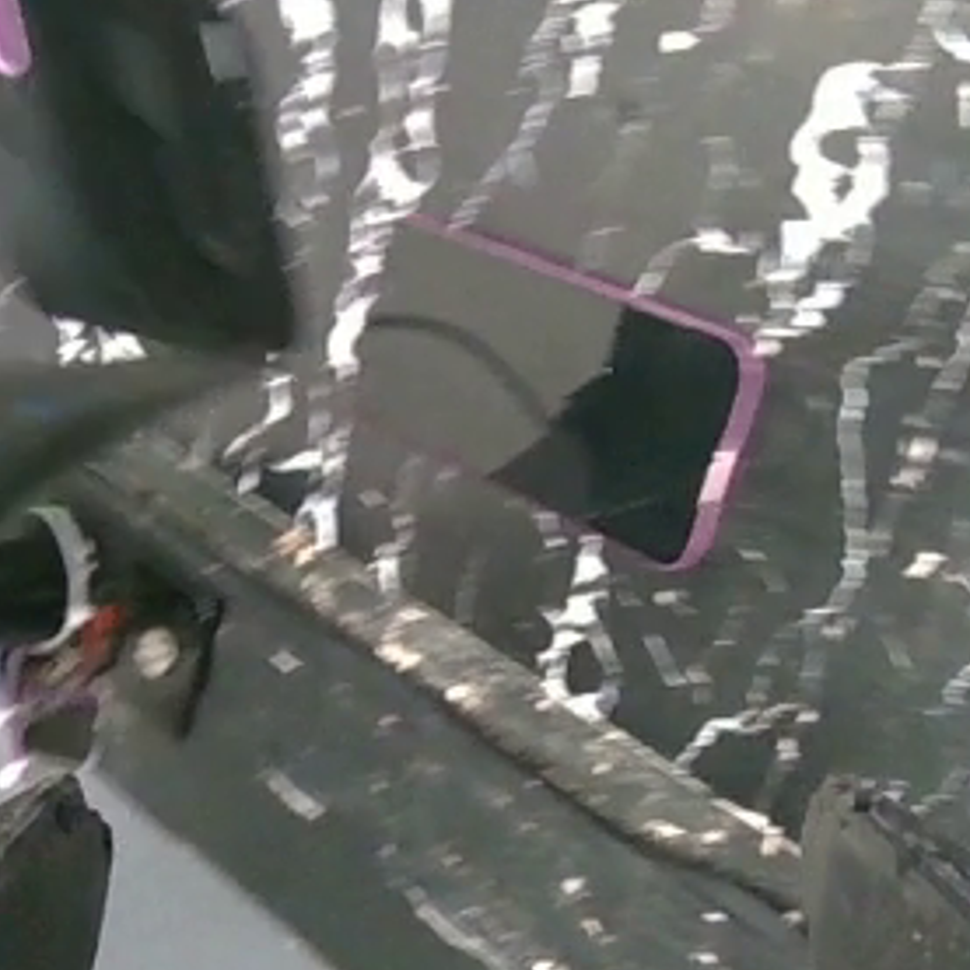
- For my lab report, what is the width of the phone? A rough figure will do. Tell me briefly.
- Close to 0.07 m.
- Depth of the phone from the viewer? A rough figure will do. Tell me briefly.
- It's 0.44 m away.
